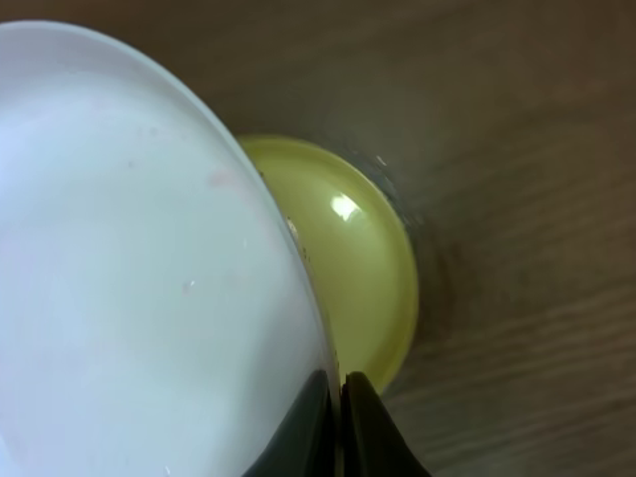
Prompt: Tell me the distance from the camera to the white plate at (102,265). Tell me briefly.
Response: Around 0.116 metres.

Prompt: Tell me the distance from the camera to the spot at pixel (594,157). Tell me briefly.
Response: Around 0.259 metres.

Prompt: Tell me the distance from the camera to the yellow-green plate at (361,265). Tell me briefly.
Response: Around 0.270 metres.

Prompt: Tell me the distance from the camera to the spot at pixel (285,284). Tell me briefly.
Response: Around 0.100 metres.

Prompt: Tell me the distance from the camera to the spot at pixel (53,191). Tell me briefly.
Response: Around 0.120 metres.

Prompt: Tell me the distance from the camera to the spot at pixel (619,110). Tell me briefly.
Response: Around 0.257 metres.

